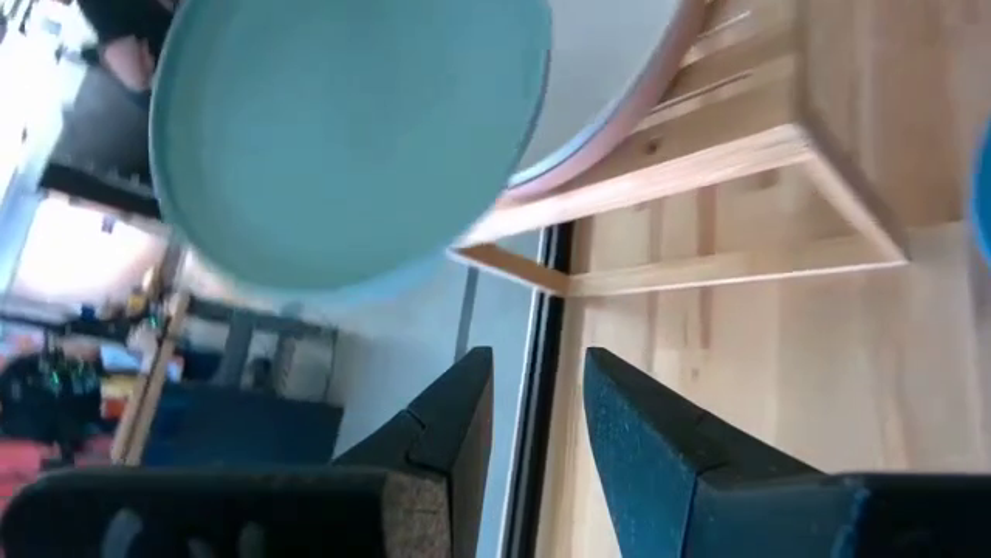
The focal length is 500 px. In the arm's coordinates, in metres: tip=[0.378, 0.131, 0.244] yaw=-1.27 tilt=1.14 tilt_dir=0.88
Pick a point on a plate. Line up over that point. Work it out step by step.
Plate: pixel (342, 140)
Going straight down, the gripper lands at: (901, 479)
Error right in the picture ≈ -0.094 m
Error up in the picture ≈ 0.126 m
Picture right, in the arm's axes = (cos(yaw), sin(yaw)) = (cos(-1.27), sin(-1.27)) = (0.296, -0.955)
Picture up, in the arm's axes = (-sin(yaw), cos(yaw)) = (0.955, 0.296)
Move = error right × picture right + error up × picture up = -0.094 × (0.296, -0.955) + 0.126 × (0.955, 0.296) = (0.093, 0.127) m
Goal = tip + move = (0.378, 0.131) + (0.093, 0.127) = (0.471, 0.258) m
Distance to move = √(0.093² + 0.127²) = 0.157 m
Lined up before the move (within 0.02 m)? 0.157 ≥ 0.02, so no
